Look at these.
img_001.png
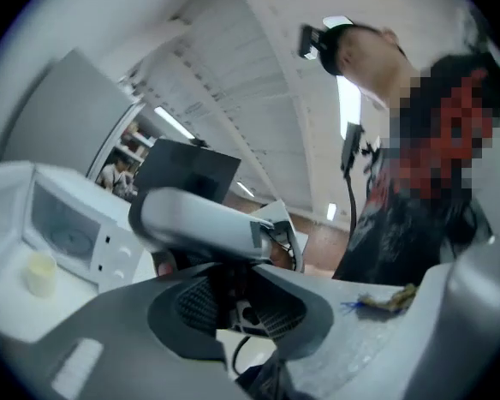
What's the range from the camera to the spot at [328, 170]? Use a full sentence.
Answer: Looking through the camera, the spot at [328, 170] is about 2.62 m away.
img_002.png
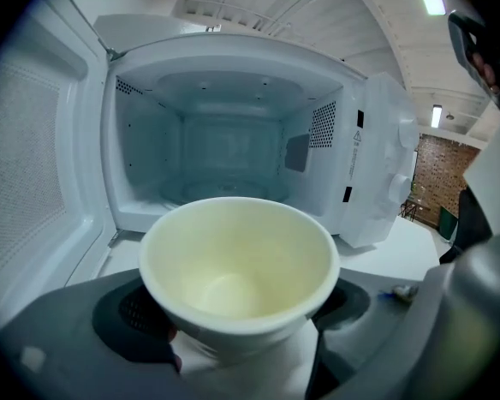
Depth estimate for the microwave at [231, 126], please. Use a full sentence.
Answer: The camera sees the microwave at [231, 126] at a depth of 0.34 m.
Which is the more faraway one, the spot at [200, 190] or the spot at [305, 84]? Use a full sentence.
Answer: Between the spot at [200, 190] and the spot at [305, 84], the object deeper in the scene is the spot at [200, 190].
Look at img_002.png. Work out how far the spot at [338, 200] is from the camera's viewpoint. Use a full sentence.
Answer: The scene depth at the spot at [338, 200] is 0.16 m.
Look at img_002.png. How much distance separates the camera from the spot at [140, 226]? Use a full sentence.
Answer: The camera sees the spot at [140, 226] at a depth of 0.14 m.
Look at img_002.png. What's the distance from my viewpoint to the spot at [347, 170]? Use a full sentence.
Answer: The distance from the camera to the spot at [347, 170] is 0.14 m.
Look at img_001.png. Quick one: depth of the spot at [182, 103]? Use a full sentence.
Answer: From where the picture was taken, the spot at [182, 103] is about 2.37 m away.
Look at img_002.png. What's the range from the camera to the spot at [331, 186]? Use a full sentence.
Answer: As far as I can tell, the spot at [331, 186] is 0.15 m from the camera.
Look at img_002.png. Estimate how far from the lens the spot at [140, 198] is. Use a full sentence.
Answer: As far as I can tell, the spot at [140, 198] is 0.17 m from the camera.
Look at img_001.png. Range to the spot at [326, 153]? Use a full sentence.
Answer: Along the camera's viewing axis, the spot at [326, 153] is 2.22 m out.
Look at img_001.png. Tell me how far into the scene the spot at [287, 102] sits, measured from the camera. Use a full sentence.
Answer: In camera coordinates, the spot at [287, 102] has a depth of 1.64 m.
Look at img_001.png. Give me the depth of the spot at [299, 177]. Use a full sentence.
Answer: The spot at [299, 177] lies at roughly 3.45 m from the camera.
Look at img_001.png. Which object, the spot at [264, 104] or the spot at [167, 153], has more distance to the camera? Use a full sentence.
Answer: Between the spot at [167, 153] and the spot at [264, 104], the one that lies farther from the camera is the spot at [264, 104].
